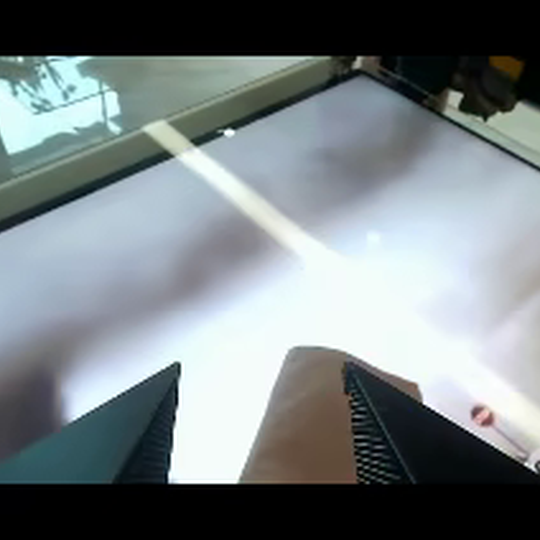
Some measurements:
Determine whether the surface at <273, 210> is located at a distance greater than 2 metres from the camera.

no

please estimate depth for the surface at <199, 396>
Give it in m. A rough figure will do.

0.65 metres

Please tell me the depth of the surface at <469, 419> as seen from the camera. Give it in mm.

647 millimetres

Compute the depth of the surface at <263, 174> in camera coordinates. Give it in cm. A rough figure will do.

92 centimetres

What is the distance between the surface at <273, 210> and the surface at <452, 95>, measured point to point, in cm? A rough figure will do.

45 centimetres

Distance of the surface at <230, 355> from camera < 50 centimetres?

no

